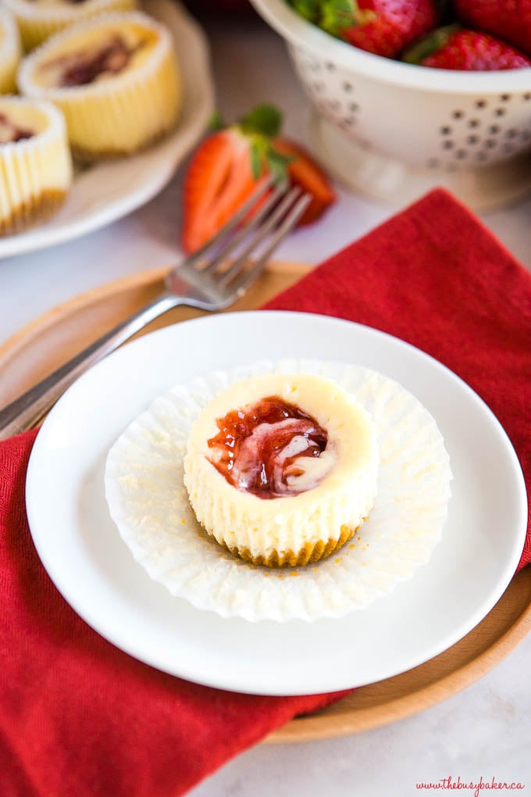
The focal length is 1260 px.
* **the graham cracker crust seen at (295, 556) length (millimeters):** 44
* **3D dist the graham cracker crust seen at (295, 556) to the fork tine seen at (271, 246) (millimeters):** 194
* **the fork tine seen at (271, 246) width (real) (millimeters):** 3
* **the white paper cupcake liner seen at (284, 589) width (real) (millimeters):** 109
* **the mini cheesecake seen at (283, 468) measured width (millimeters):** 64
